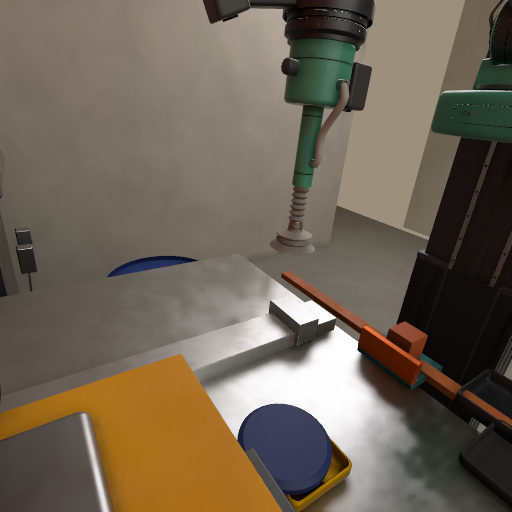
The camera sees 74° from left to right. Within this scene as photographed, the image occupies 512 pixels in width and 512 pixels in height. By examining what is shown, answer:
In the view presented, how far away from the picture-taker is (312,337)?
678mm

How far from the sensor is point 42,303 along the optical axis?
730mm

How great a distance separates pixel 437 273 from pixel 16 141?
2.043m

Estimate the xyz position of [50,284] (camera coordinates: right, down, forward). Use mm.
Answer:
(-1295, 180, 2139)

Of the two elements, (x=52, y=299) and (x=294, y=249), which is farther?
(x=52, y=299)

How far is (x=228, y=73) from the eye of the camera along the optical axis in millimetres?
2242

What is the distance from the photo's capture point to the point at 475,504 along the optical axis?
420mm

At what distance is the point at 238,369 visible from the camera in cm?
59.8

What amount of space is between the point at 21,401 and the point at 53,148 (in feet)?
5.899

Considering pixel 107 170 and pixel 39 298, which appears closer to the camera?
pixel 39 298

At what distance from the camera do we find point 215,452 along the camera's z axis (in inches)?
8.71

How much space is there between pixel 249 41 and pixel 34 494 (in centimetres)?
257.0

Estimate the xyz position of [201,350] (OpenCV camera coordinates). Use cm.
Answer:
(-9.5, 16.5, 59.1)

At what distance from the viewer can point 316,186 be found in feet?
10.089

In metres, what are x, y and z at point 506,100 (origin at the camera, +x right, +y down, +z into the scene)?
(0.415, -0.258, 0.562)

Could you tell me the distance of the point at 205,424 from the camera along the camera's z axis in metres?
0.240

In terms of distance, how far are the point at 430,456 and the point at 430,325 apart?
1.806ft

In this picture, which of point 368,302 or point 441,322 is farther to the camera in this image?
point 368,302

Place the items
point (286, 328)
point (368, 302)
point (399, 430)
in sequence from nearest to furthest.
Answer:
point (399, 430) < point (286, 328) < point (368, 302)

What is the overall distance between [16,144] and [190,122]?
984mm

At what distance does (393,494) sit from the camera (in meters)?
0.423

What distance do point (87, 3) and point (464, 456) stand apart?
229.1 centimetres

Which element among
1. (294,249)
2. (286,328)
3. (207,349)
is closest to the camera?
(294,249)
